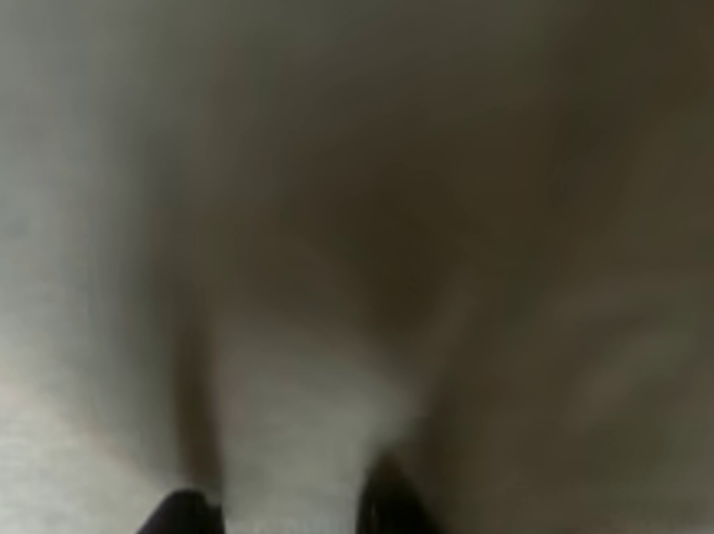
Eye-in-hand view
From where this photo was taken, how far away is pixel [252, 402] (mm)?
93 millimetres.

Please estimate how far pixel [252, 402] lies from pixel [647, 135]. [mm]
42 millimetres.

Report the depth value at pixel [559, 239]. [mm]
76 millimetres.

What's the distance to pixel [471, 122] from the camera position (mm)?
72 millimetres.

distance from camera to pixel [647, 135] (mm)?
70 millimetres.

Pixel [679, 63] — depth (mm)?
67 millimetres.

